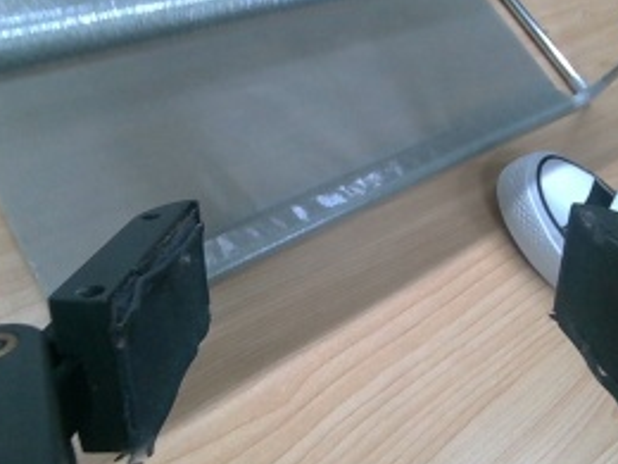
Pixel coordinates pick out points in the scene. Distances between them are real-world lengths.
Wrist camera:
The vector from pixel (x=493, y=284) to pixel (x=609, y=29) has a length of 0.353 meters.
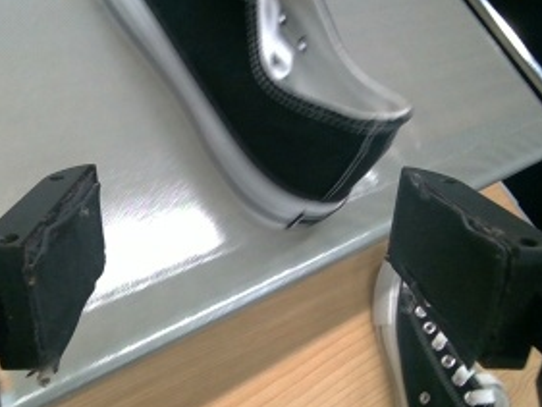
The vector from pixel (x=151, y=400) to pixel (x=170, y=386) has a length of 0.018 meters.
